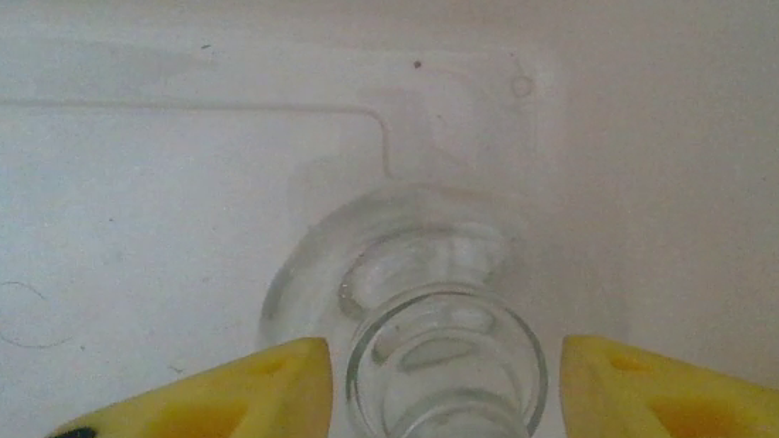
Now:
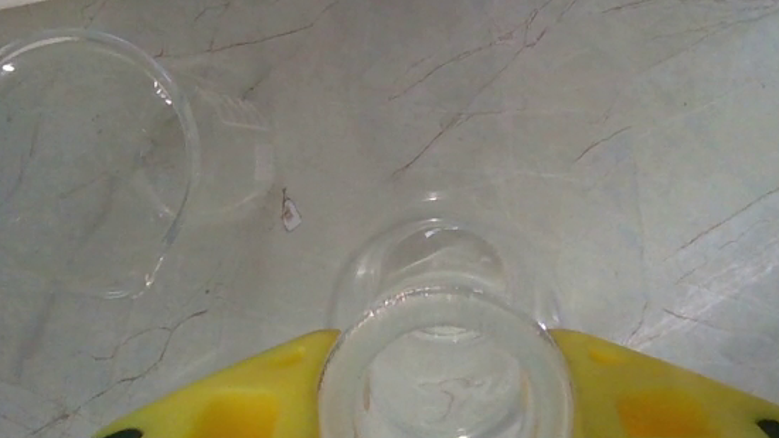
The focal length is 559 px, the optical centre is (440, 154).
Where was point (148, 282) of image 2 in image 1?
out of view
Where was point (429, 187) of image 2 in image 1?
out of view
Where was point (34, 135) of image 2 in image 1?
out of view
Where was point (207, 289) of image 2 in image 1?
out of view
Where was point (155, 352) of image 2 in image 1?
out of view
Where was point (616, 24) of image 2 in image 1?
out of view
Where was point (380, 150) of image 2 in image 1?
out of view
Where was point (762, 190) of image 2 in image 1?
out of view
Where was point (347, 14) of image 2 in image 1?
out of view
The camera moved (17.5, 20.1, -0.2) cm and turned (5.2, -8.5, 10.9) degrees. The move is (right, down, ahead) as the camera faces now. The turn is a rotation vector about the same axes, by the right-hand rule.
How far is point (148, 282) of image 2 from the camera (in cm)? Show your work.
Match in image 1: out of view, so can't triangulate
Estimated depth ≈ 16.0 cm
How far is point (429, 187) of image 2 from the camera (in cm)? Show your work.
Match in image 1: out of view, so can't triangulate
Estimated depth ≈ 15.9 cm
